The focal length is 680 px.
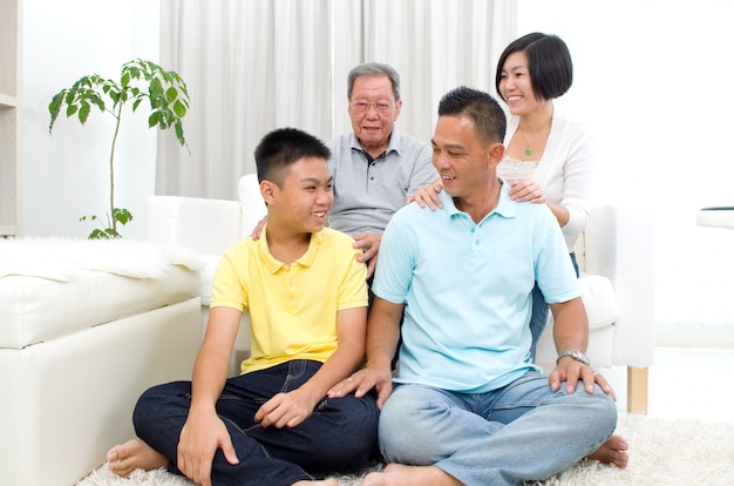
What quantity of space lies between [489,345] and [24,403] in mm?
871

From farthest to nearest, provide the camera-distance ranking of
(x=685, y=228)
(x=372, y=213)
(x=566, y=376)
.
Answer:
(x=685, y=228), (x=372, y=213), (x=566, y=376)

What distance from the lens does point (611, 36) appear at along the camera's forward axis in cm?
334

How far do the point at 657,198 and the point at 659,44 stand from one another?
0.75 meters

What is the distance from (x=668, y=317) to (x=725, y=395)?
1065 millimetres

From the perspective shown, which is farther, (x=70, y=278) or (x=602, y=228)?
(x=602, y=228)

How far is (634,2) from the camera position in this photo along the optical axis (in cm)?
330

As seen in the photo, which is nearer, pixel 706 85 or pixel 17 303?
pixel 17 303

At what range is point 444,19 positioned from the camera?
3281 millimetres

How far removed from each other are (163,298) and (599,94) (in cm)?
253

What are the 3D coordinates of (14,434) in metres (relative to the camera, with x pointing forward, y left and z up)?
(1.12, 0.58, -0.32)

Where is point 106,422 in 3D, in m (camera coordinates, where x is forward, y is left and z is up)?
(1.37, 0.52, -0.36)

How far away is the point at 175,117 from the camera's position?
3135 mm

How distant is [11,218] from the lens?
2.49 meters

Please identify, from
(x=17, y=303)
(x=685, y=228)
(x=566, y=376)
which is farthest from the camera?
(x=685, y=228)

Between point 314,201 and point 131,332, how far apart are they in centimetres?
48

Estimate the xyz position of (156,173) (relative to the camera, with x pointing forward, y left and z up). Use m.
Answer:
(3.54, 1.10, 0.36)

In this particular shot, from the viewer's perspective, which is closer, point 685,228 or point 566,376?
point 566,376

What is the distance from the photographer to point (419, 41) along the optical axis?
3.31m

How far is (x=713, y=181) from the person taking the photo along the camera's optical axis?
3.24 meters

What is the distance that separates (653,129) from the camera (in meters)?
3.30

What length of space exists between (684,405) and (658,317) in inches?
50.8

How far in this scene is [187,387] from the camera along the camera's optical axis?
139cm
